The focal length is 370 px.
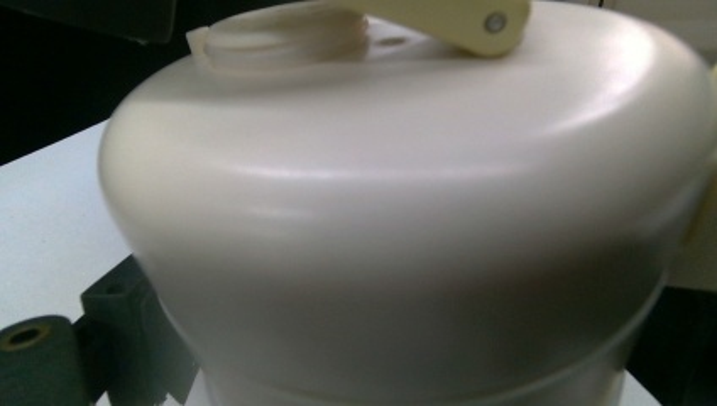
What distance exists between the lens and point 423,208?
0.047 m

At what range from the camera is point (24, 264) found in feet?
0.657

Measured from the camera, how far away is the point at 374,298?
4.7 cm

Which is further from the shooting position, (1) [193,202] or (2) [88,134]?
(2) [88,134]

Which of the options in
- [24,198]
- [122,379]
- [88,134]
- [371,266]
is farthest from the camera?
[88,134]

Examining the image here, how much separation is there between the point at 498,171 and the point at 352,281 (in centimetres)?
2.5

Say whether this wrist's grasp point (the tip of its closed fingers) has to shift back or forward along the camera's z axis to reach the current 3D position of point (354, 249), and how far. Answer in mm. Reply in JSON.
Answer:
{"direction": "back", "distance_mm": 66}

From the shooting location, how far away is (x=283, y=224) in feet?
0.162

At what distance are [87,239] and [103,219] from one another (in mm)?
19

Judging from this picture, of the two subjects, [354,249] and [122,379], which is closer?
[354,249]

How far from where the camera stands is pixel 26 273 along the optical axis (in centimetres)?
19.4

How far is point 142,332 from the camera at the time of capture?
0.212 ft

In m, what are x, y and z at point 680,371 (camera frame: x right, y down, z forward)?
(0.055, 0.028, 0.062)

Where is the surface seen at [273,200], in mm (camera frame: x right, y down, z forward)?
(-12, 0, 51)

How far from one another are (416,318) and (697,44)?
56.18 inches

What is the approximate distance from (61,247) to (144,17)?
216 millimetres

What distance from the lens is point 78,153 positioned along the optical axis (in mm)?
312

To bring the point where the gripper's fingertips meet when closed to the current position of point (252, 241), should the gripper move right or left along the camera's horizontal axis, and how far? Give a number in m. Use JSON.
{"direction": "left", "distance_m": 0.023}

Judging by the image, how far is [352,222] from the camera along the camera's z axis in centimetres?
4.7

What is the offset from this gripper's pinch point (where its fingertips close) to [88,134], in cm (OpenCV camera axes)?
(-26.4, -7.4, 23.4)

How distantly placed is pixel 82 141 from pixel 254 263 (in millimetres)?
375

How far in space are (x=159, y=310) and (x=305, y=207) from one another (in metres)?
0.041

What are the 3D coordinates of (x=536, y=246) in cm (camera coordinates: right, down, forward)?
(2.3, 0.5, 4.7)

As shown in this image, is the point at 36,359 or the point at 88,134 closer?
the point at 36,359

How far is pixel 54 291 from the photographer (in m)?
0.181

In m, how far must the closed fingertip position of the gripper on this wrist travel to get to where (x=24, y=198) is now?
0.287

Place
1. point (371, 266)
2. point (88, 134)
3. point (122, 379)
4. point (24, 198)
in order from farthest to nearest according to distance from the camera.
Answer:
point (88, 134)
point (24, 198)
point (122, 379)
point (371, 266)
